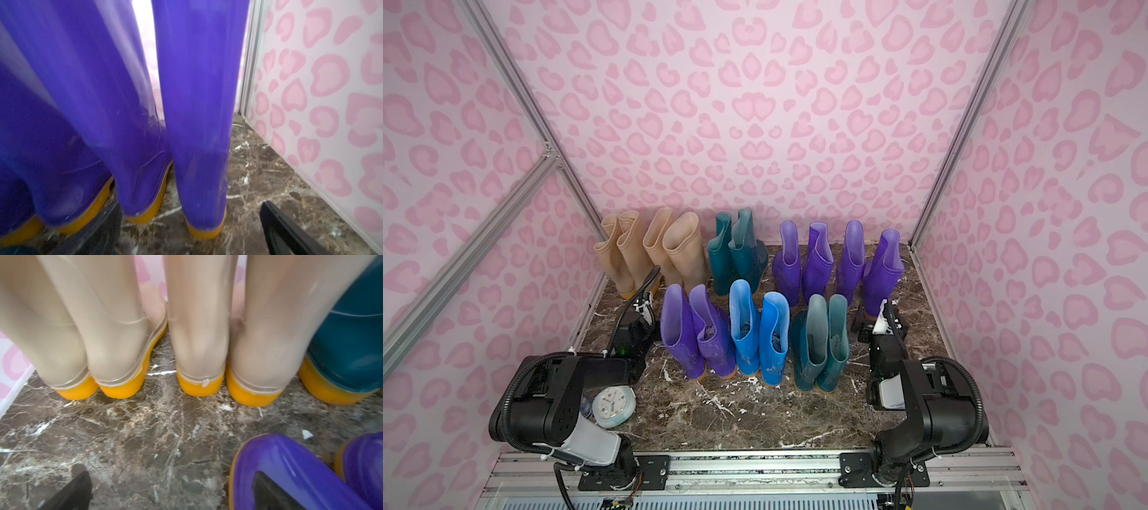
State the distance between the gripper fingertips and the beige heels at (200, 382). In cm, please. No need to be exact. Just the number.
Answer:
11
